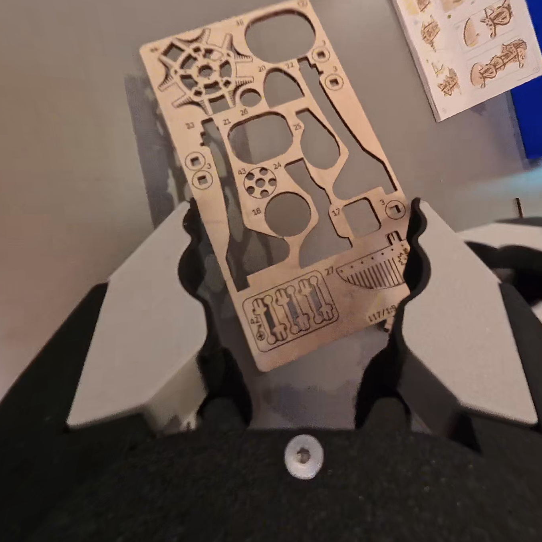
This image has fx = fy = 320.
Query: Would you say the wooden sheet at pixel [274, 177] sits under 58 millimetres away from the camera? Return a boolean.
Result: False
Query: Length of the straight line joining pixel [158, 245] and the booklet at pixel [465, 28] in millimeters? Roughly is fine. Spell it out.
Result: Four hundred forty-six millimetres
Query: Which lies at the greater depth: pixel [102, 276] or the booklet at pixel [465, 28]?
Result: The booklet at pixel [465, 28]
Query: From where this photo was taken, how far away is the table at pixel [50, 15] in millimeters? Roughly is fine. Spell it out.
Result: One hundred fifty-three millimetres
Query: Can you tell if pixel [451, 51] is closer to the camera than pixel [265, 200]? Return a boolean.
Result: False
